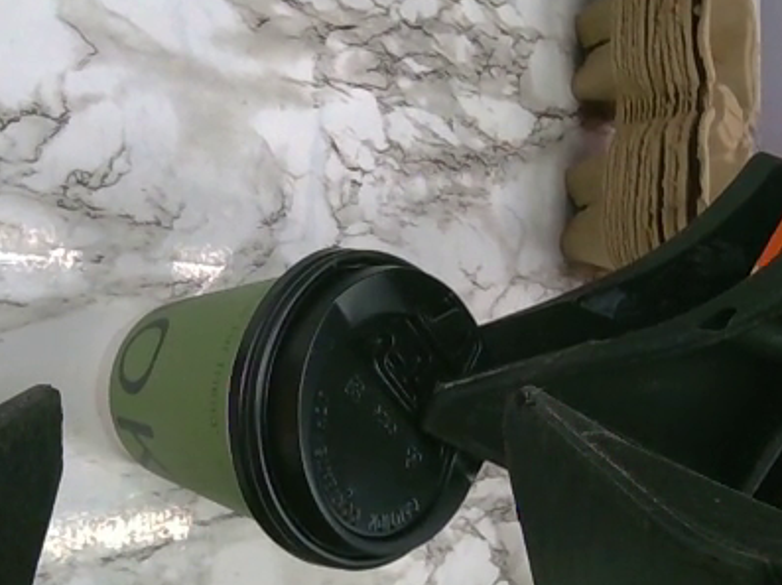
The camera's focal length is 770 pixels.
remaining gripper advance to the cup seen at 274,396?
Approximately 2.3 centimeters.

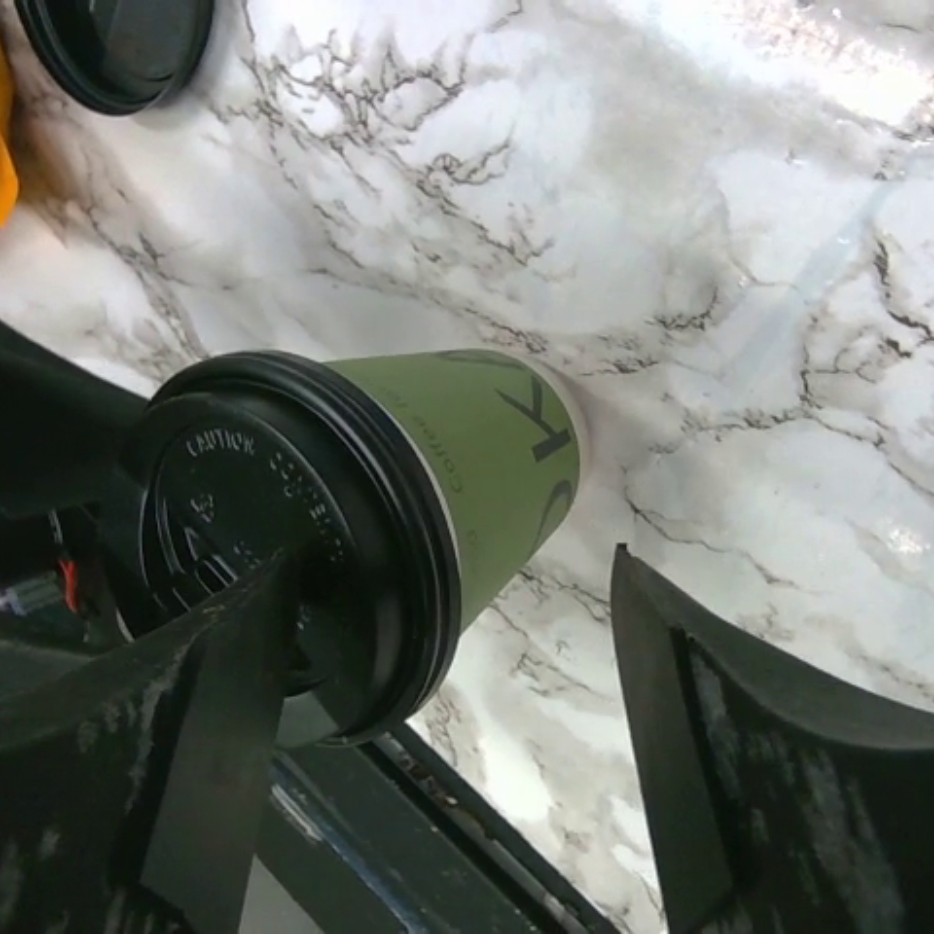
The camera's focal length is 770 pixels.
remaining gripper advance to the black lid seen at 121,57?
Approximately 23.3 centimeters.

